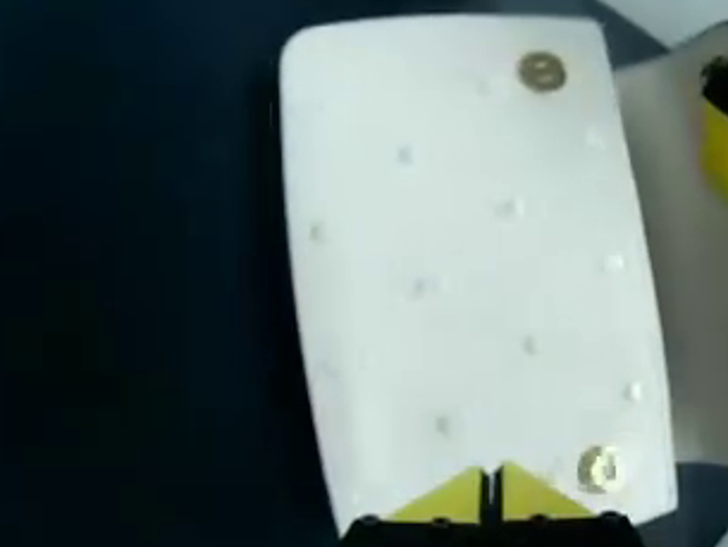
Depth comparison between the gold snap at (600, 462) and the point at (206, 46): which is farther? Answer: the point at (206, 46)
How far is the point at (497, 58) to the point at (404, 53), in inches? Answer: 1.4 inches
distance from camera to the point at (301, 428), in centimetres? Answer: 20.7 centimetres
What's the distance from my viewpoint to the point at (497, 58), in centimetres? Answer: 17.8 centimetres
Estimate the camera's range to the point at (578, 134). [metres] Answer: 0.173 metres
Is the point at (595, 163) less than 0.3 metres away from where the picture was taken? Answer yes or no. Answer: yes
